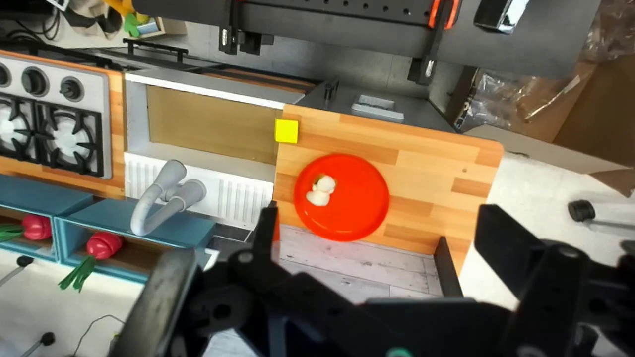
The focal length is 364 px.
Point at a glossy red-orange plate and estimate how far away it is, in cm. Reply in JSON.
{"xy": [359, 199], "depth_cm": 70.4}
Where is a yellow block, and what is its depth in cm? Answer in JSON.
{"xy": [286, 130], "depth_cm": 66.4}
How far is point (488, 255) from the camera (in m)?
0.151
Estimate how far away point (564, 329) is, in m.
0.076
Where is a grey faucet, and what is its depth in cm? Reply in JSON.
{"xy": [148, 202], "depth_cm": 59.6}
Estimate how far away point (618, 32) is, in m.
0.962
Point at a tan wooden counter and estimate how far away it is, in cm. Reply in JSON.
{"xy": [427, 173], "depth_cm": 66.7}
